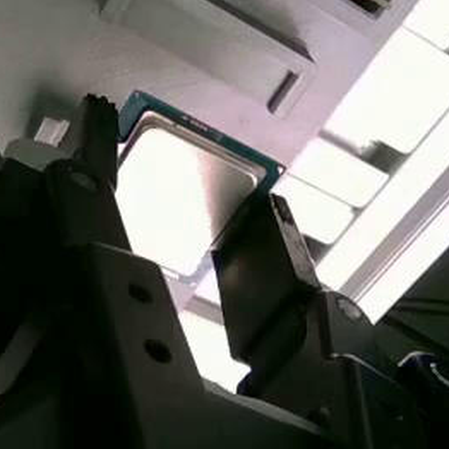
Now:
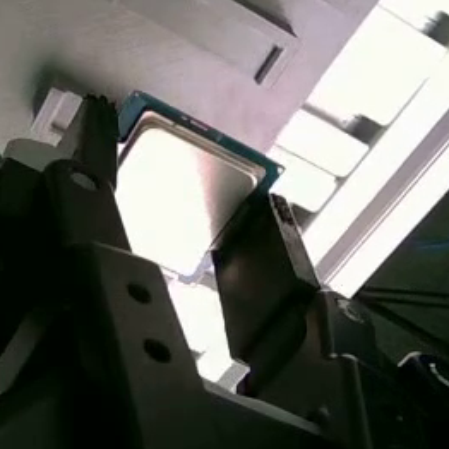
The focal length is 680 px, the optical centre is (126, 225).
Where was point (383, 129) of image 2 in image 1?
[404, 157]
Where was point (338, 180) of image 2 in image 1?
[355, 211]
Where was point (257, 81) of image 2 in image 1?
[271, 109]
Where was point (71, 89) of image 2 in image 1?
[66, 118]
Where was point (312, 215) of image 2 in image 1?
[328, 246]
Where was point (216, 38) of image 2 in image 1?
[226, 63]
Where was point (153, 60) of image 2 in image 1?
[156, 86]
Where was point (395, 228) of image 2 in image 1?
[415, 261]
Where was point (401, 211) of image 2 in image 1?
[422, 243]
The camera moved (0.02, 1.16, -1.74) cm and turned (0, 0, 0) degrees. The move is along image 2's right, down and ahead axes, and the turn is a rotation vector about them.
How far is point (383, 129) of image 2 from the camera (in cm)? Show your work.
In image 1: (404, 157)
Lens distortion: small
Without the rotation = (404, 157) rotated by (0, 0, 0) degrees = (404, 157)
Disparity in y = 157 - 129 = 28 px
Pixels from centre = 157 - 225 = -68 px
Depth = (focal length · move down - pixels from centre · move ahead) / disparity = (680 · 1.16 - (-68) · (-1.74)) / 28 = (788.8 - 118.32) / 28 = 670.48 / 28 = 23.9 cm
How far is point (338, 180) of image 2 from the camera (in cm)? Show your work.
In image 1: (355, 211)
Lens distortion: small
Without the rotation = (355, 211) rotated by (0, 0, 0) degrees = (355, 211)
Disparity in y = 211 - 180 = 31 px
Pixels from centre = 211 - 225 = -14 px
Depth = (focal length · move down - pixels from centre · move ahead) / disparity = (680 · 1.16 - (-14) · (-1.74)) / 31 = (788.8 - 24.36) / 31 = 764.44 / 31 = 24.7 cm
